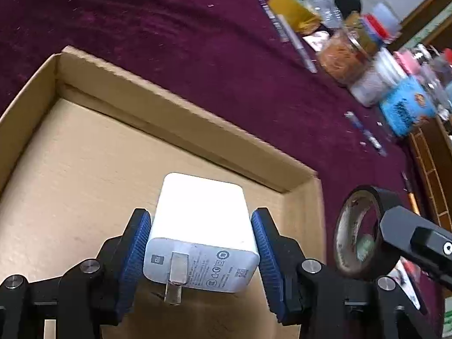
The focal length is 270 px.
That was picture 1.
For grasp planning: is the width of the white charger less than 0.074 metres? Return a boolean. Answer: True
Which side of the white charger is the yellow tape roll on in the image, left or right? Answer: Right.
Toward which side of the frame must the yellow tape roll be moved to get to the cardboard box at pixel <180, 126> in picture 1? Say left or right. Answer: Left.
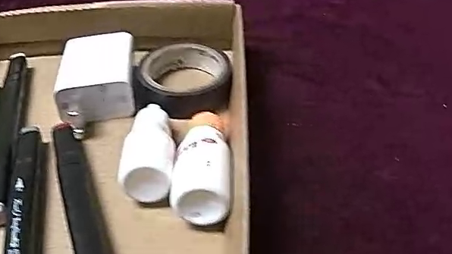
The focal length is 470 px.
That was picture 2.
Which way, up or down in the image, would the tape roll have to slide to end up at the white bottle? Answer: Down.
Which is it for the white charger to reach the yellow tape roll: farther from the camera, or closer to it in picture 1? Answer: Farther.
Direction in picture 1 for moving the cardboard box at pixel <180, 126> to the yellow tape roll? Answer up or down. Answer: Up.
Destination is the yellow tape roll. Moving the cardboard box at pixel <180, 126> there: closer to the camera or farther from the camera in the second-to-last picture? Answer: Farther.
